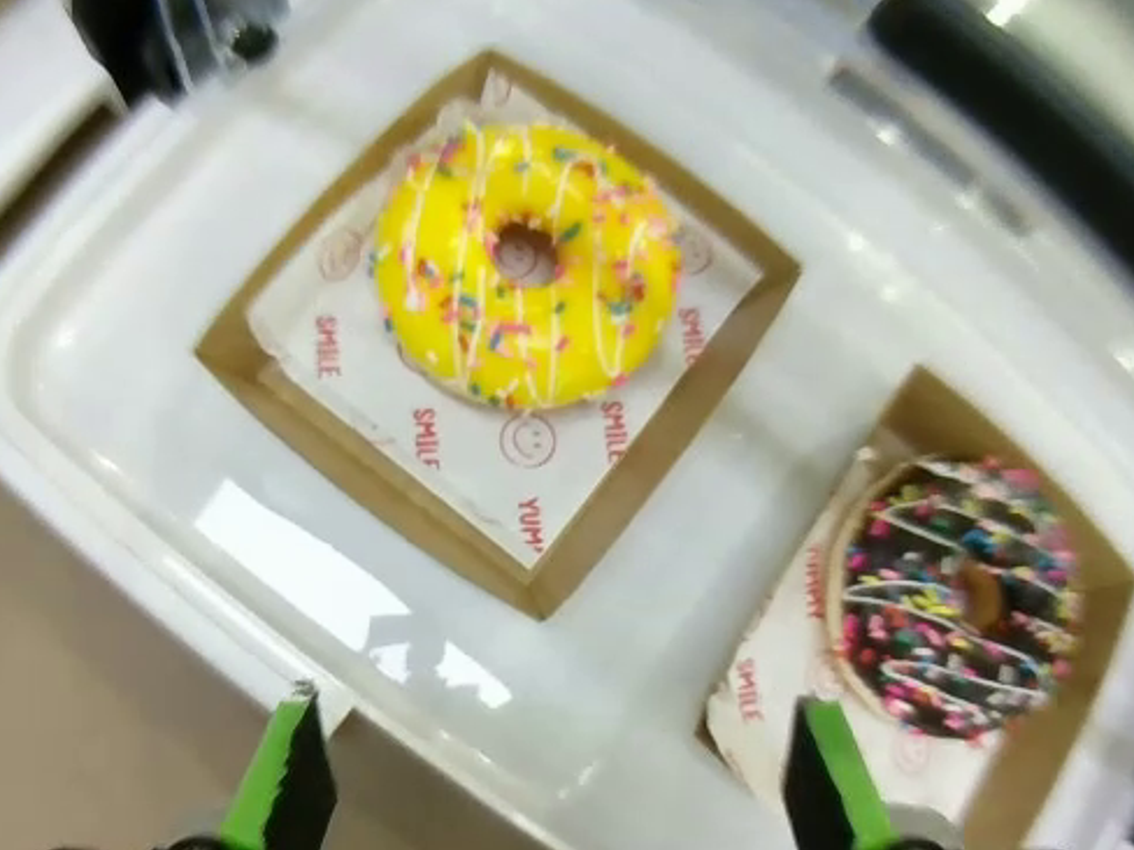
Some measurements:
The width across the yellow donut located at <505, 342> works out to 3.6 in.
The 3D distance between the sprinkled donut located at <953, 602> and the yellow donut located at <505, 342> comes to 6.2 in.
